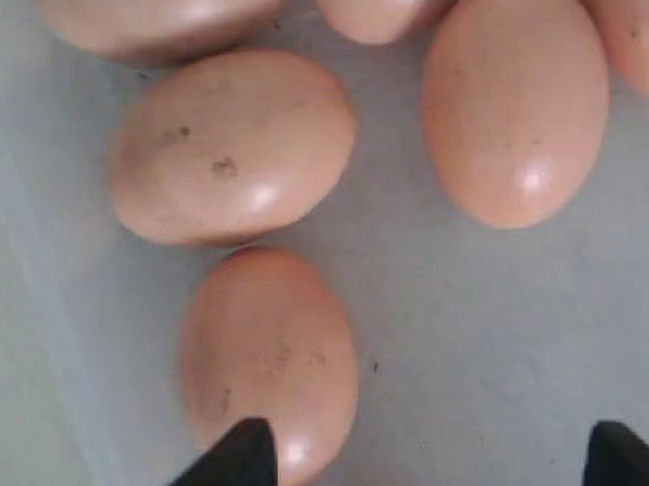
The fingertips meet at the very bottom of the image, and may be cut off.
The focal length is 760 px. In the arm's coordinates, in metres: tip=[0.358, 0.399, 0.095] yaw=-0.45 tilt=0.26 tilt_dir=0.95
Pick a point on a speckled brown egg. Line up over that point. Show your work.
Speckled brown egg: pixel (516, 70)
Going straight down, the gripper lands at: (417, 356)
Error right in the picture ~ 0.017 m
Error up in the picture ~ 0.070 m
Picture right, in the arm's axes = (cos(yaw), sin(yaw)) = (cos(-0.45), sin(-0.45)) = (0.900, -0.435)
Picture up, in the arm's axes = (-sin(yaw), cos(yaw)) = (0.435, 0.900)
Move = error right * picture right + error up * picture up = 0.017 * (0.900, -0.435) + 0.070 * (0.435, 0.900) = (0.046, 0.056) m
Target = tip + move = (0.358, 0.399) + (0.046, 0.056) = (0.404, 0.455) m
Distance to move = sqrt(0.046**2 + 0.056**2) = 0.072 m
Lined up already (within 0.02 m)? 0.072 >= 0.02, so no
